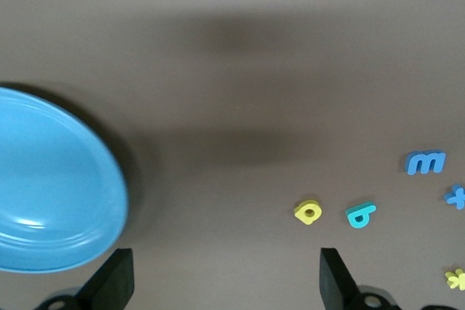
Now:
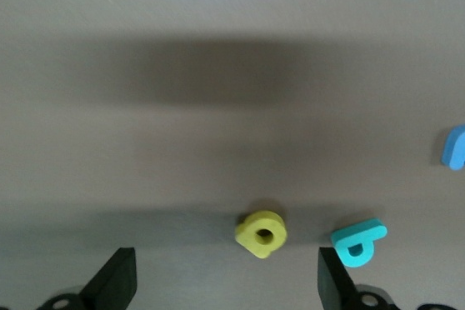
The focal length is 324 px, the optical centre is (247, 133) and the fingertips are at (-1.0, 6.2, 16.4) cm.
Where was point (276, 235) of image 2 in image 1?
[316, 212]
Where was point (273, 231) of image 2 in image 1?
[314, 209]
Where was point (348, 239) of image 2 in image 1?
[354, 213]
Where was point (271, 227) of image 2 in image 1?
[313, 207]
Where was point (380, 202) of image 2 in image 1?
[371, 192]
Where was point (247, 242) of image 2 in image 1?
[301, 216]
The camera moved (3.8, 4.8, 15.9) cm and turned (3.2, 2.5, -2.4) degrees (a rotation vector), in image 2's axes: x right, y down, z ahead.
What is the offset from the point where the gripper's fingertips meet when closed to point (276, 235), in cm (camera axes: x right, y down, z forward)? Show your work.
Same point in image 1: (316, 212)
Lens distortion: small
With the camera's turn undone = (316, 212) rotated by (-3.2, -2.5, 2.4) degrees = (299, 233)
Disparity in x = 299 - 276 = 23 px
Pixels from centre = 299 - 247 = 52 px
Depth = (focal length * move right - pixels from centre * move ahead) / disparity = (324 * 3.8 - 52 * 15.9) / 23 = (1231.2 - 826.8) / 23 = 404.4 / 23 = 17.6 cm
Right of the camera = (x - centre x) * depth / focal length = (276 - 247) * 17.6 / 324 = 1.6 cm
Down from the camera = (y - centre y) * depth / focal length = (235 - 133) * 17.6 / 324 = 5.5 cm
Offset = (right, down, depth) - fingertips = (1.6, 5.5, 17.6) - (-1.0, 6.2, 16.4) = (2.6, -0.7, 1.2) cm
Would closing now pinch that exact spot? maybe
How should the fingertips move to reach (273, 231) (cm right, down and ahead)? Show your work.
Same point in image 1: (314, 209)
Lens distortion: small
With the camera's turn undone = (314, 209) rotated by (-3.2, -2.5, 2.4) degrees = (297, 230)
Disparity in x = 297 - 273 = 24 px
Pixels from centre = 297 - 247 = 50 px
Depth = (focal length * move right - pixels from centre * move ahead) / disparity = (324 * 3.8 - 50 * 15.9) / 24 = (1231.2 - 795) / 24 = 436.2 / 24 = 18.2 cm
Right of the camera = (x - centre x) * depth / focal length = (273 - 247) * 18.2 / 324 = 1.5 cm
Down from the camera = (y - centre y) * depth / focal length = (231 - 133) * 18.2 / 324 = 5.5 cm
Offset = (right, down, depth) - fingertips = (1.5, 5.5, 18.2) - (-1.0, 6.2, 16.4) = (2.5, -0.7, 1.8) cm
Would closing now pinch that exact spot? no
